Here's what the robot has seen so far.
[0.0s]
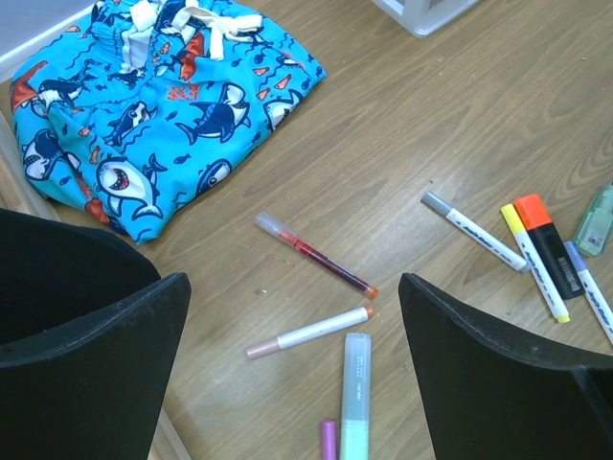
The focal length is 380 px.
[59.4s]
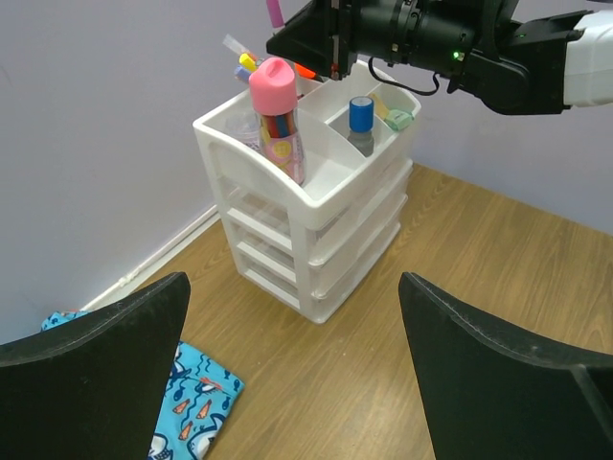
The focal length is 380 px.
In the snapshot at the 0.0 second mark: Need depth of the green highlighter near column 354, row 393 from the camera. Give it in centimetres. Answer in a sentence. The distance from the camera to the green highlighter near column 354, row 393 is 32 cm.
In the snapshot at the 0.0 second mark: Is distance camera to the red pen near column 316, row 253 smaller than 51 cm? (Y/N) Y
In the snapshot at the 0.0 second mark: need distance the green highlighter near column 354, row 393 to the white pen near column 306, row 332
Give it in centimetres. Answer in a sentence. Measured point to point, the green highlighter near column 354, row 393 and the white pen near column 306, row 332 are 7 cm apart.
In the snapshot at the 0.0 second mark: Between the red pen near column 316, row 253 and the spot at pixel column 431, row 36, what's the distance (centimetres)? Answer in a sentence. The estimated distance from the spot at pixel column 431, row 36 to the red pen near column 316, row 253 is 31 cm.
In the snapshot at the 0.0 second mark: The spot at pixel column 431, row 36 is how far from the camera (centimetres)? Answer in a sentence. The camera is separated from the spot at pixel column 431, row 36 by 45 cm.
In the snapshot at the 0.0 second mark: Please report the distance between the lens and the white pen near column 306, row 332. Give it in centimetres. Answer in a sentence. The white pen near column 306, row 332 is at a depth of 35 cm.
